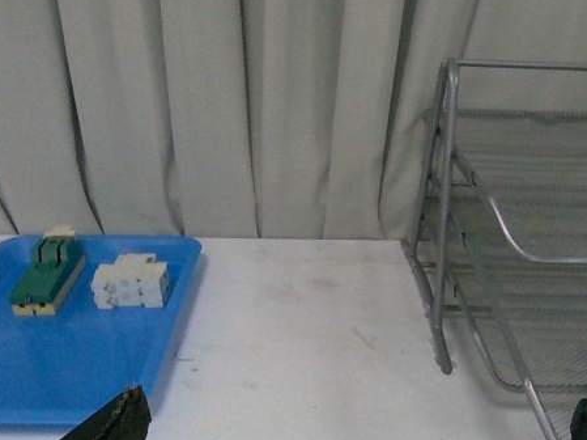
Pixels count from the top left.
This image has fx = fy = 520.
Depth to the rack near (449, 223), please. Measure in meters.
Roughly 0.509 m.
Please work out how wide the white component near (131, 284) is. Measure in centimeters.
Somewhere near 8.2 cm.
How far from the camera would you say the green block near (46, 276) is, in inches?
Close to 23.1 in.
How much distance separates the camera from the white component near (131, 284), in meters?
Its depth is about 0.568 m.
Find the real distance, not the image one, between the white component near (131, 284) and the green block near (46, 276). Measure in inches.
4.1 in or so.
